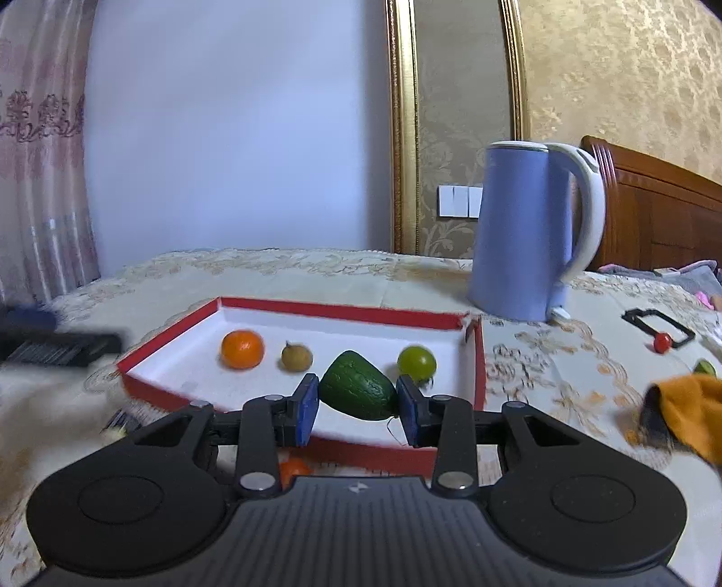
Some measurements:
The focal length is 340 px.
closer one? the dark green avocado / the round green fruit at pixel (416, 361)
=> dark green avocado
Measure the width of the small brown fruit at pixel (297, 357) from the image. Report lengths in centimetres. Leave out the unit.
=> 3
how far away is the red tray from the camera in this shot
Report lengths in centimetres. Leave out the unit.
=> 38
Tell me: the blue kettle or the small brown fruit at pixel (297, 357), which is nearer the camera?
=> small brown fruit
